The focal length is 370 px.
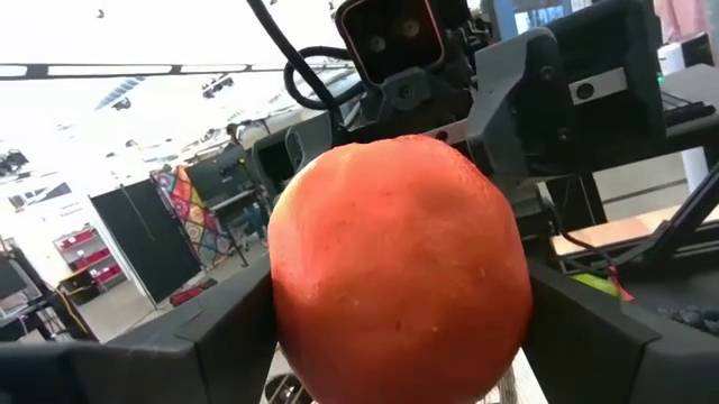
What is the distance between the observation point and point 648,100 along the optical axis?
13.9 cm

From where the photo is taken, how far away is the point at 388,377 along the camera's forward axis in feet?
0.250

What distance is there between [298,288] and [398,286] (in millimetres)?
22

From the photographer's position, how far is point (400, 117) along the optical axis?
0.179m

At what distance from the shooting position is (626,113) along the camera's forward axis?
0.466ft

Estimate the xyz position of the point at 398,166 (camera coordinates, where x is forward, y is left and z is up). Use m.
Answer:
(0.084, -0.008, 0.009)

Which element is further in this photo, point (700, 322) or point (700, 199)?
point (700, 199)

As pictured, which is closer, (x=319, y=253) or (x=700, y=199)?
(x=319, y=253)

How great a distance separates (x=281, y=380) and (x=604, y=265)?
1.653ft

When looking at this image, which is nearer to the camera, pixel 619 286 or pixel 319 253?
pixel 319 253

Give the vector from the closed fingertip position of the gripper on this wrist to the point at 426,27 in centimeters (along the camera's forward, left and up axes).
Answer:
(5.6, -1.9, 10.0)

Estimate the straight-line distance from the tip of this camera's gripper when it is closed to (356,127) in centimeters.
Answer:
9.6

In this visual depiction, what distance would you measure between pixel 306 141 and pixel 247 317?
11.4cm

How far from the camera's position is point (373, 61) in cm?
17.8

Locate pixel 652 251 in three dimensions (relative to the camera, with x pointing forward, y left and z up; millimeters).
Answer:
(463, -373, -60)

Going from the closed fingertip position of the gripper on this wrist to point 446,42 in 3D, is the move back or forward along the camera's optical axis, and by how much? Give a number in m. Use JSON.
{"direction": "forward", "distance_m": 0.059}

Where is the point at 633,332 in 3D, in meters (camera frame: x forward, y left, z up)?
(0.061, -0.046, -0.022)

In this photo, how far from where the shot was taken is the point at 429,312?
7.5cm

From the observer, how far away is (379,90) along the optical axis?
0.184m

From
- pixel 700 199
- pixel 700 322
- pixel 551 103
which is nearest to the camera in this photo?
pixel 551 103

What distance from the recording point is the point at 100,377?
0.128 feet

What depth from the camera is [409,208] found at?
80 millimetres

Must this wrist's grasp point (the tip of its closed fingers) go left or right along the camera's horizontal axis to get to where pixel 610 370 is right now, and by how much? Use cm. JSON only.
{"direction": "right", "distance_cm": 3.5}

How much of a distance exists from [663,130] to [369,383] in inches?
5.88

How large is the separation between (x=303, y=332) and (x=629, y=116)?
14.8 centimetres

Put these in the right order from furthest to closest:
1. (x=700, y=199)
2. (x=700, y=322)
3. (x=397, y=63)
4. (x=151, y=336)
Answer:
(x=700, y=199) > (x=700, y=322) > (x=397, y=63) > (x=151, y=336)

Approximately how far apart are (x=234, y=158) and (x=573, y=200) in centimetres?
374.1
